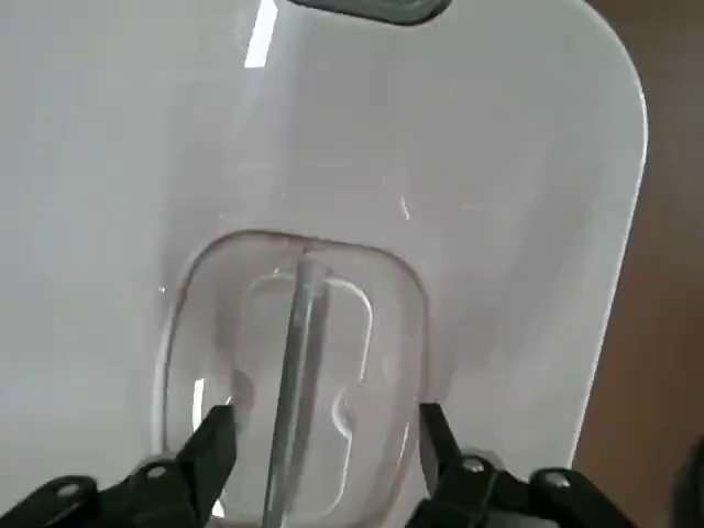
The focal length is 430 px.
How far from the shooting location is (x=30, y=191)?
0.14 m

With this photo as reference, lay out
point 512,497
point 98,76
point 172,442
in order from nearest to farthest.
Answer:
point 512,497
point 98,76
point 172,442

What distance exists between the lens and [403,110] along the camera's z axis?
0.14m

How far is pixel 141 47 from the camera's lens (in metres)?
0.13

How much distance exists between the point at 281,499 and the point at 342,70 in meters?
0.16

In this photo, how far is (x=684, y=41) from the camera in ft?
0.50

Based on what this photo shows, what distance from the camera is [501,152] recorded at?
0.15m

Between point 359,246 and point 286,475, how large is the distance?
0.09 metres

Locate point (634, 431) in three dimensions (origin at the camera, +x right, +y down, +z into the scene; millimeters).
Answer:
(124, 73, 187)

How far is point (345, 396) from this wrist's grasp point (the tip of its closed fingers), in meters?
0.009

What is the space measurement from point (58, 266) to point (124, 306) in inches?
0.96

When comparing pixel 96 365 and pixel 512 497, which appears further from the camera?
pixel 96 365

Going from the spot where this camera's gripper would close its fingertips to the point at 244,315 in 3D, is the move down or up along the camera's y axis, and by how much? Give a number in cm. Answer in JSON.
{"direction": "up", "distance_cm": 3.7}

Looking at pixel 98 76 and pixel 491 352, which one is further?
pixel 491 352

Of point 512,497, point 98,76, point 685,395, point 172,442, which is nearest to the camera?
point 512,497

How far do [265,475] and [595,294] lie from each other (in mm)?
145

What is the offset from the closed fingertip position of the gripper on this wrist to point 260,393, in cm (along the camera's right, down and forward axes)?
(-2.6, -0.7, 0.2)

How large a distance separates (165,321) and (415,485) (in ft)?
0.38

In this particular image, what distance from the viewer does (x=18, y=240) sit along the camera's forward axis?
13.8 centimetres

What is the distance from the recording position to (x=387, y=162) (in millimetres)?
147

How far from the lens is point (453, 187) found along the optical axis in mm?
150

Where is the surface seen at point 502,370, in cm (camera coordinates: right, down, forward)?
(5.7, 4.0, 16.4)

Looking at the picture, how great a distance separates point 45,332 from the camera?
0.471 feet

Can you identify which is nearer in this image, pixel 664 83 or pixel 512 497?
pixel 512 497

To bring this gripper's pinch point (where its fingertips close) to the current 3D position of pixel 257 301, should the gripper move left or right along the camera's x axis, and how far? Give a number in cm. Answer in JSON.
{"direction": "left", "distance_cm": 2.5}

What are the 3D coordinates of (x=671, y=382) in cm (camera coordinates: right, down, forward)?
(13.8, 5.1, 18.3)
